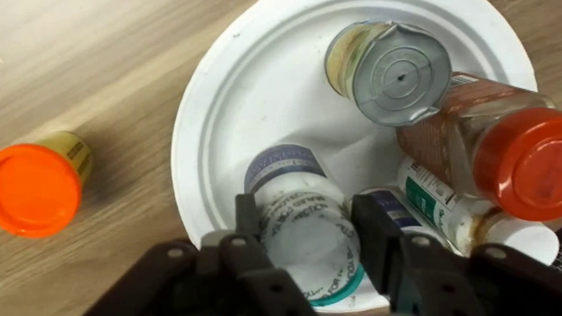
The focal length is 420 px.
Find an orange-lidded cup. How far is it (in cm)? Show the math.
Position in the image: (35, 173)
Edge pixels: (25, 144), (53, 233)
Size in pixels = sqrt((53 - 25)**2 + (233 - 144)**2) = 93 px
Physical size ~ 4.9 cm
Distance = focal length * physical size / size in pixels = 420 * 4.9 / 93 = 22.1 cm
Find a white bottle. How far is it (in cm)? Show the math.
Position in the image: (471, 222)
Edge pixels: (399, 187), (551, 263)
Size in pixels = sqrt((551 - 399)**2 + (263 - 187)**2) = 170 px
Physical size ~ 8.8 cm
Distance = focal length * physical size / size in pixels = 420 * 8.8 / 170 = 21.7 cm
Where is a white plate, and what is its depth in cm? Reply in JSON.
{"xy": [261, 99], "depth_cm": 25.5}
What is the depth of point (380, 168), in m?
0.272
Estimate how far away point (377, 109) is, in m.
0.195
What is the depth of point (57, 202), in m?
0.222
